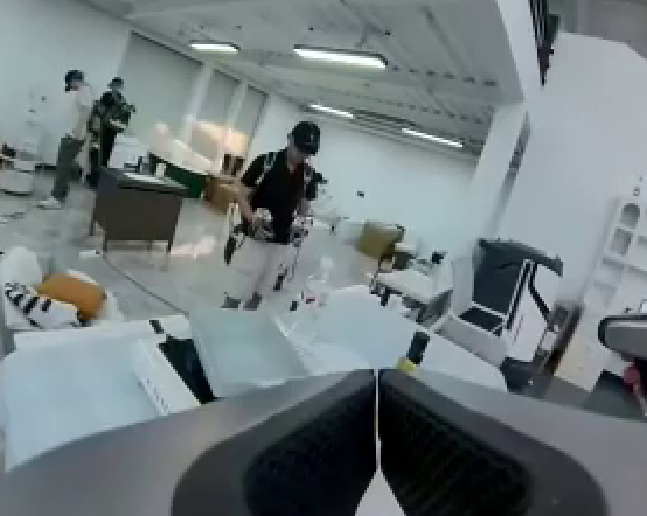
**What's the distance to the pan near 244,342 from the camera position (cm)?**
Approximately 68.4 cm.

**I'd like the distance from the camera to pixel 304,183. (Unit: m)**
Approximately 2.267 m.

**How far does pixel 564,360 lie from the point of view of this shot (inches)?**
Approximately 113.6 in.

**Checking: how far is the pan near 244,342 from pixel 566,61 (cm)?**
Approximately 458.0 cm.

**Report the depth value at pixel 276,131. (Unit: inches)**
Approximately 240.8 in.

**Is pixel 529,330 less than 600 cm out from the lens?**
Yes.

